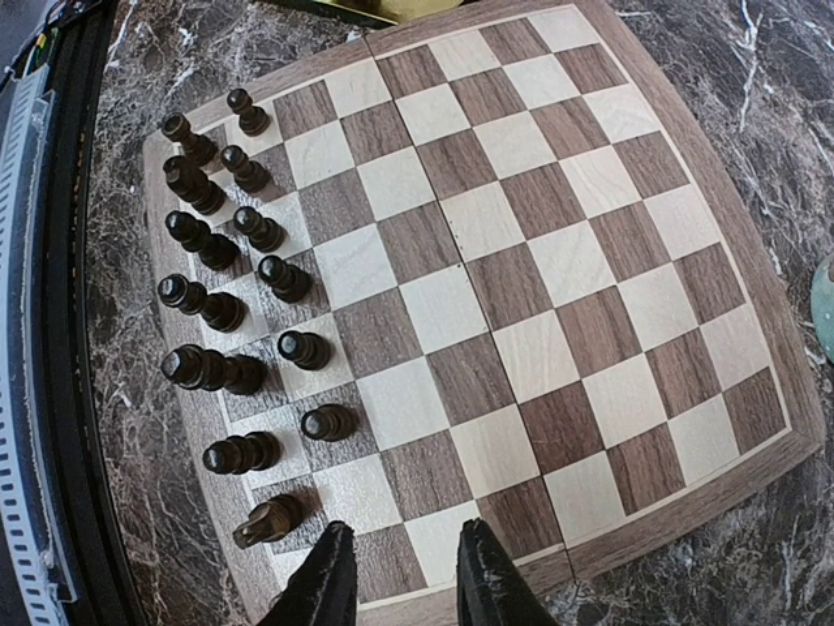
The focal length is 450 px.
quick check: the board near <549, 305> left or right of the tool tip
right
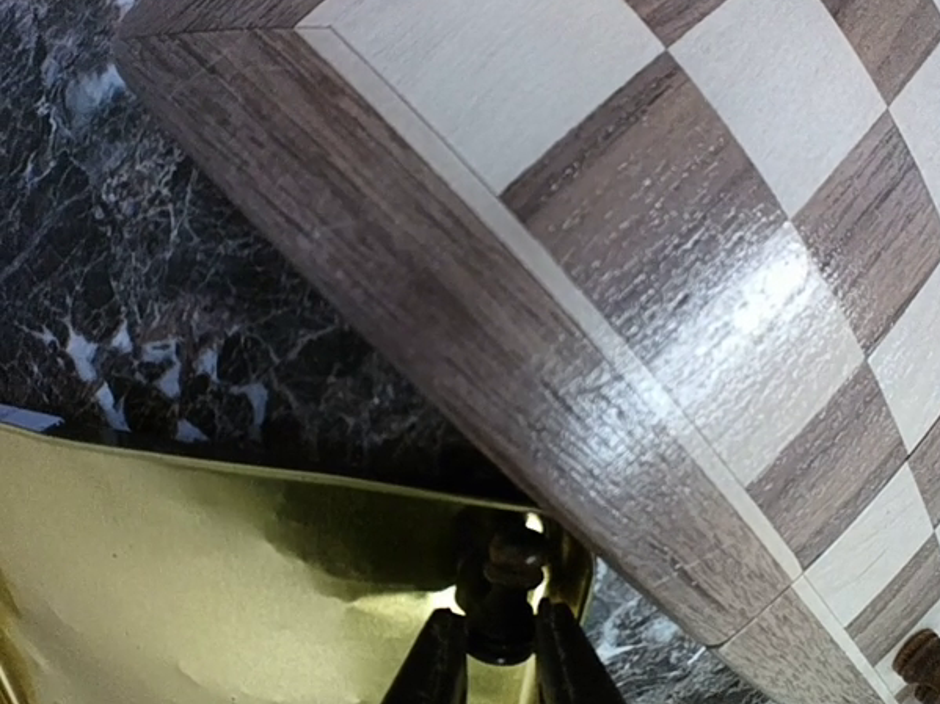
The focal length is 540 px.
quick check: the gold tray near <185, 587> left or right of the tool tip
left
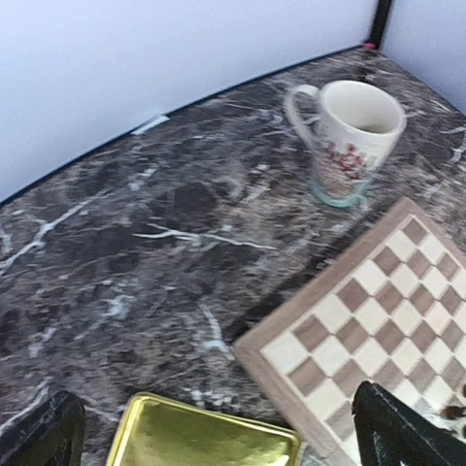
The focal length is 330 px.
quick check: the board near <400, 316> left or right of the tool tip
right
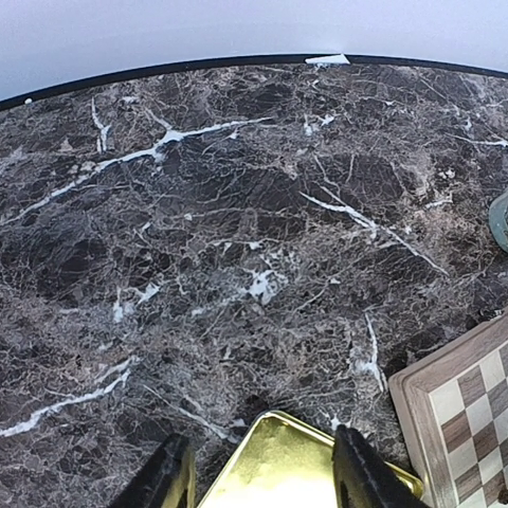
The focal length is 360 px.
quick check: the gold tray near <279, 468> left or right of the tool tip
right
